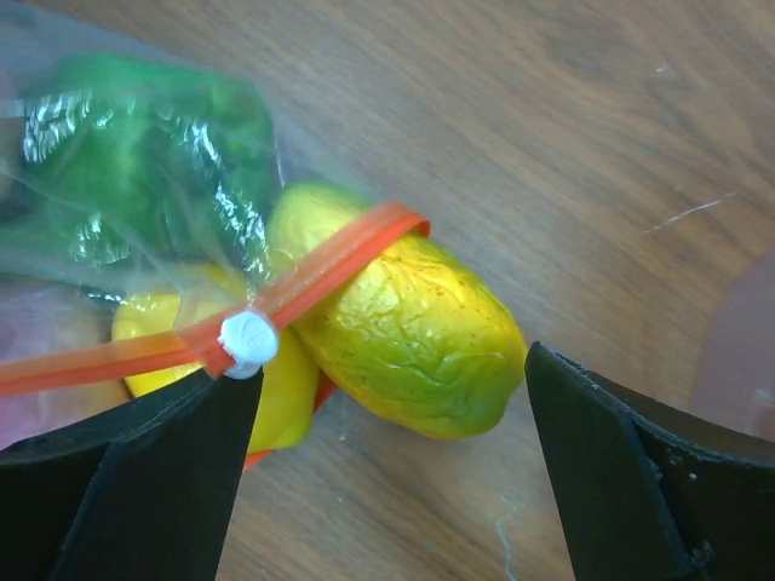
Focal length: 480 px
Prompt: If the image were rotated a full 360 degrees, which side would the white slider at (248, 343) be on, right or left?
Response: left

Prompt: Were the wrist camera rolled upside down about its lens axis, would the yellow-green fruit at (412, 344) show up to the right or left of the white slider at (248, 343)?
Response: left

